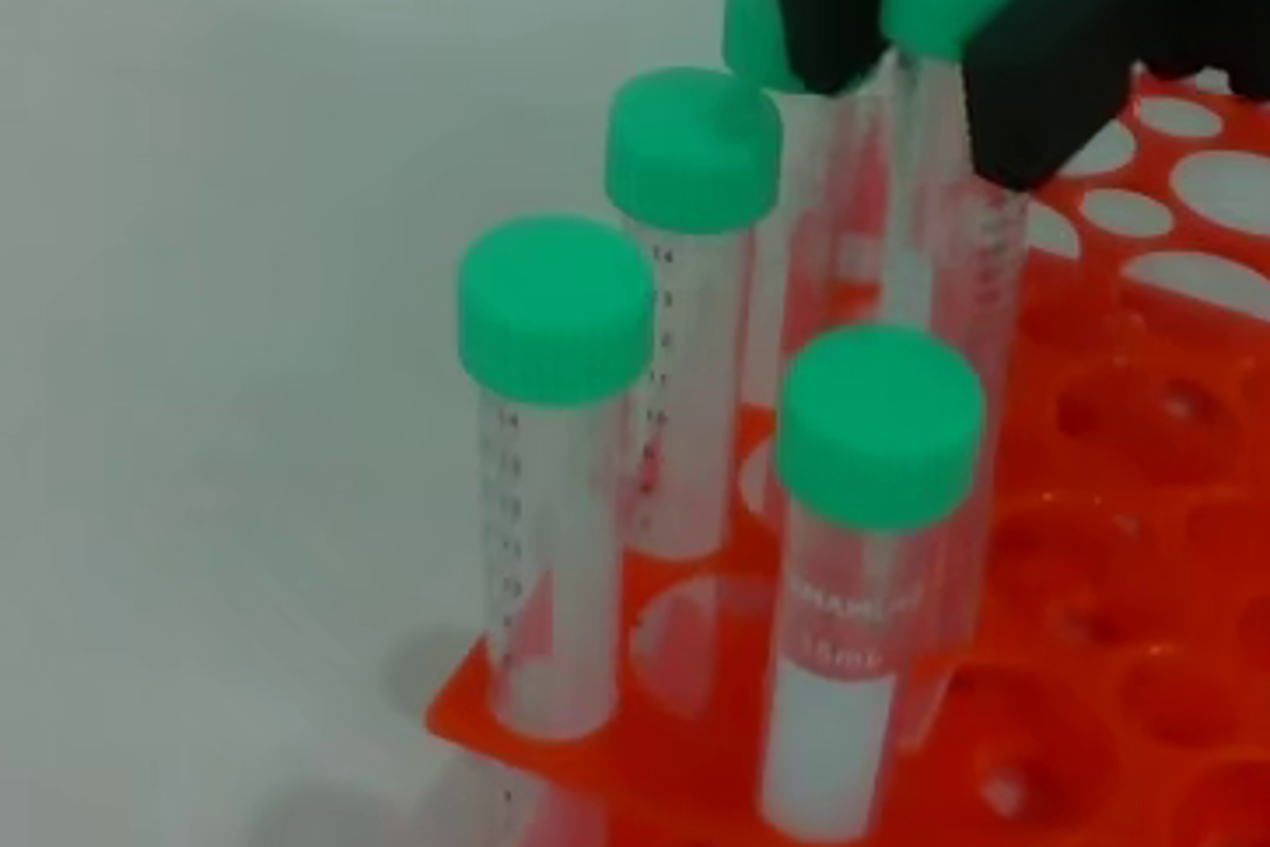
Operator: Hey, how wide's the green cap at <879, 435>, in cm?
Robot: 2.0 cm
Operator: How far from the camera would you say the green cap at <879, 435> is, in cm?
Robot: 21.0 cm
